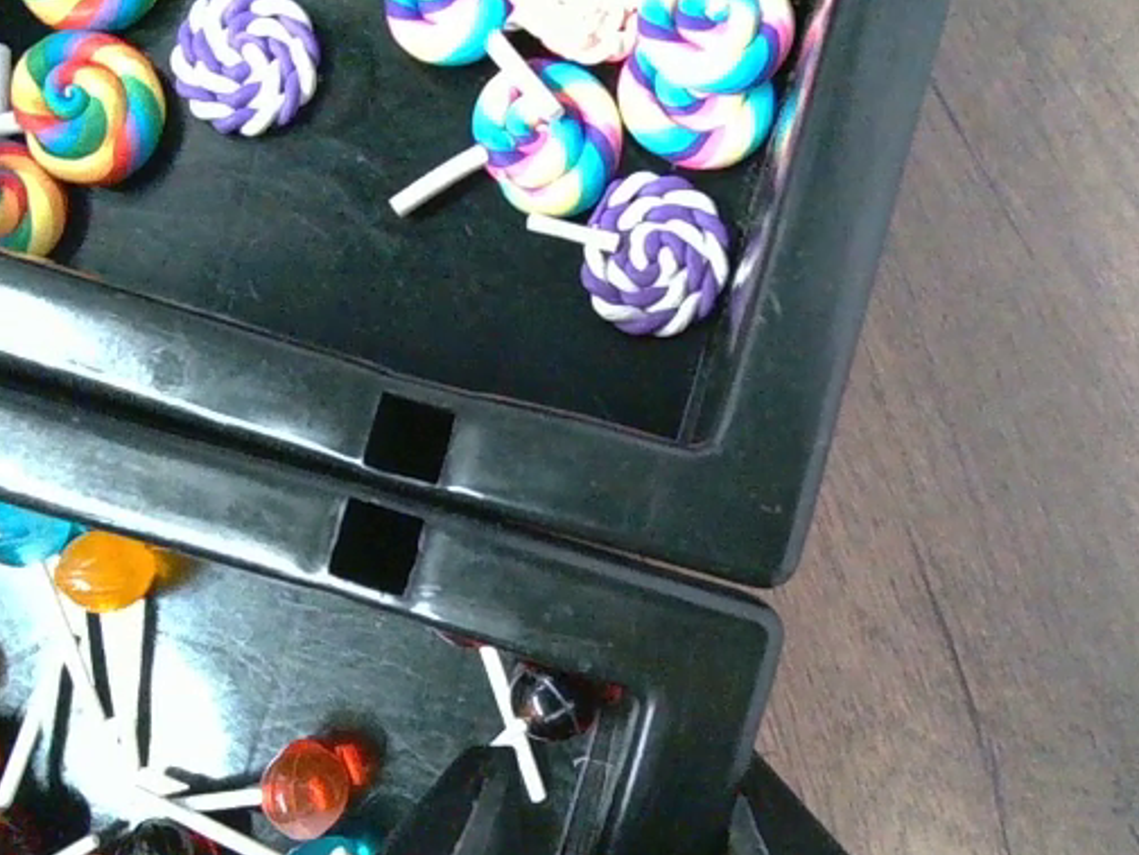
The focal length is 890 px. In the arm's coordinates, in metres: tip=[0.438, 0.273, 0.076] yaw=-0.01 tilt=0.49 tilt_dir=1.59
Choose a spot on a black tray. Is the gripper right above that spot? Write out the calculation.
Black tray: pixel (428, 353)
Going straight down, the gripper lands at: (607, 795)
Gap right in the picture ~ -0.031 m
Gap up in the picture ~ 0.058 m
Picture right, in the arm's axes = (cos(yaw), sin(yaw)) = (cos(-0.01), sin(-0.01)) = (1.000, -0.010)
Picture up, in the arm's axes = (-sin(yaw), cos(yaw)) = (0.010, 1.000)
Move = gap right * picture right + gap up * picture up = -0.031 * (1.000, -0.010) + 0.058 * (0.010, 1.000) = (-0.030, 0.058) m
Goal = tip + move = (0.438, 0.273) + (-0.030, 0.058) = (0.408, 0.331) m
Length of the move = sqrt((-0.030)**2 + 0.058**2) = 0.065 m
Lined up (within 0.02 m)? 0.065 >= 0.02, so no
